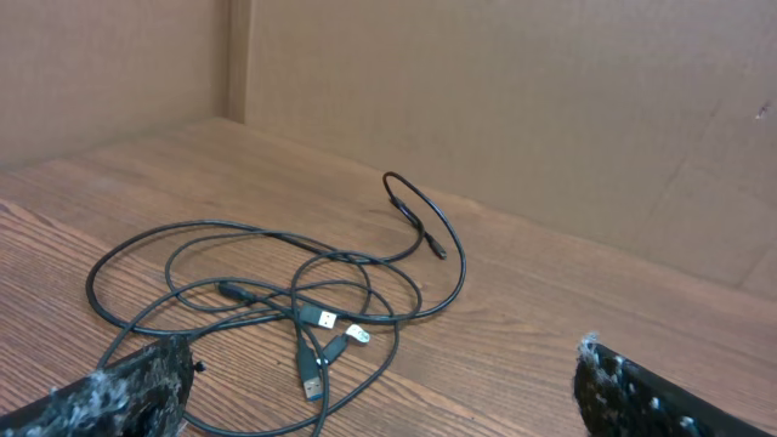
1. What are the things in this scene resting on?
They are resting on a brown, wooden-looking surface.
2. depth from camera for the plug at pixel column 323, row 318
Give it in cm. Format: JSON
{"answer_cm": 33.1}
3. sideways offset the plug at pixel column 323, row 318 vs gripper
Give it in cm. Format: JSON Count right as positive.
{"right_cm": -5.5}
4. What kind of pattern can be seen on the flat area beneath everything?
It has a streaky wood-grain pattern.
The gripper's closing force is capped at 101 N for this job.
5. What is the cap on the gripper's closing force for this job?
The closing force is capped at 101 N.
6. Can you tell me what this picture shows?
Several black cables with USB-style connectors lie in a loose tangle on a brown surface with plain light brown panels behind, and two dark gripper tips poke in at the bottom.
